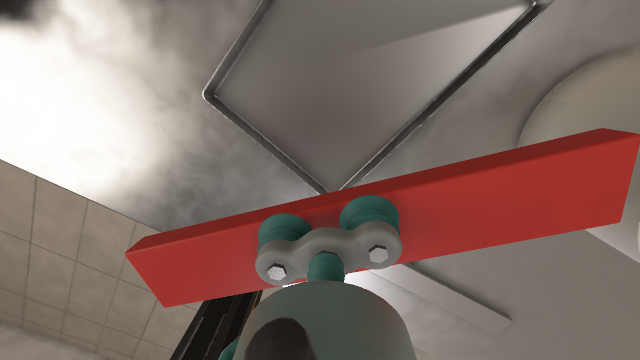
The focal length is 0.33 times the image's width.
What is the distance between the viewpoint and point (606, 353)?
540 mm

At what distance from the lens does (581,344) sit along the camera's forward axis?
53.2 centimetres

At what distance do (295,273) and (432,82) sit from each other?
1.097ft

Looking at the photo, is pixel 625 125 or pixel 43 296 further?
pixel 43 296

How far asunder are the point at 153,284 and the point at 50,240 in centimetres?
226.2

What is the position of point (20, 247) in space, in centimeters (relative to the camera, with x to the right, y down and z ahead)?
(-208.9, 47.1, 160.0)

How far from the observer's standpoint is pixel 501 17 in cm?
29.7

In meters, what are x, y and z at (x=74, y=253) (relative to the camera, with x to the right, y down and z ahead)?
(-1.715, 0.513, 1.603)

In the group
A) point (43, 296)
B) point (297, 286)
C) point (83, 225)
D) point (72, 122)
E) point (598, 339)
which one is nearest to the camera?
point (297, 286)

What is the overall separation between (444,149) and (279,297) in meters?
0.381

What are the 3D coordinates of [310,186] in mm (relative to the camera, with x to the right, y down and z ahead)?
(-15, 10, 370)

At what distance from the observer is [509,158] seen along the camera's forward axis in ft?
0.383

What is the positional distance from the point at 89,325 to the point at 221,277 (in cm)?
279.0

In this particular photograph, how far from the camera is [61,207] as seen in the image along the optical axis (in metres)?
1.458

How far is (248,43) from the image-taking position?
318 millimetres

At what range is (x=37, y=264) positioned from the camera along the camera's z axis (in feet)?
5.434

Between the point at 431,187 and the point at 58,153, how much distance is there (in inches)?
22.92

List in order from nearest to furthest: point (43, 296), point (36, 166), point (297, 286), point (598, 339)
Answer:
point (297, 286), point (36, 166), point (598, 339), point (43, 296)

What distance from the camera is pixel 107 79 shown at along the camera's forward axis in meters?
0.347

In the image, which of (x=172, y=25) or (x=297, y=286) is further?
(x=172, y=25)

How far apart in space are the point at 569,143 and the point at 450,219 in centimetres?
6.7

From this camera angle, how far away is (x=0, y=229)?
5.070ft

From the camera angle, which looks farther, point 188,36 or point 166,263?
point 188,36
